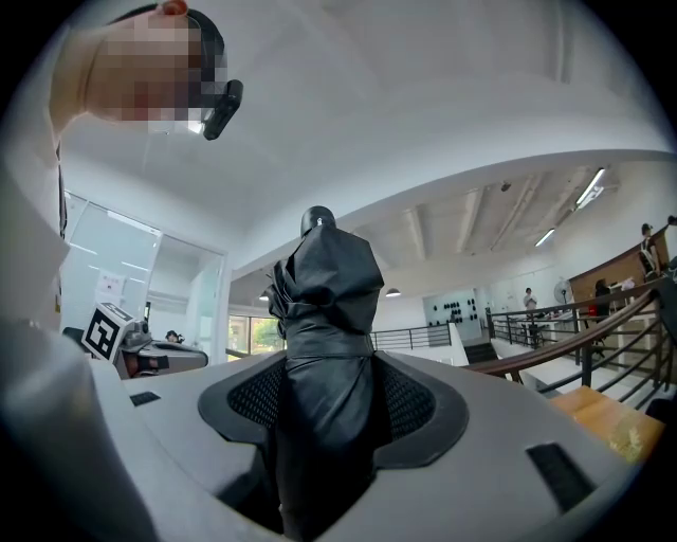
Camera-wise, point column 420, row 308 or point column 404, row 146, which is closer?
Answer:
point column 404, row 146
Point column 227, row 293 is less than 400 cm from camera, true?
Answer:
yes
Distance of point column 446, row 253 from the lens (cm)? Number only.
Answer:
565
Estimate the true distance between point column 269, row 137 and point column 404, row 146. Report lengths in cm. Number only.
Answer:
186
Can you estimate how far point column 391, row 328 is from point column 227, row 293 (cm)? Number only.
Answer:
624
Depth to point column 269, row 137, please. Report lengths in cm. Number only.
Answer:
177
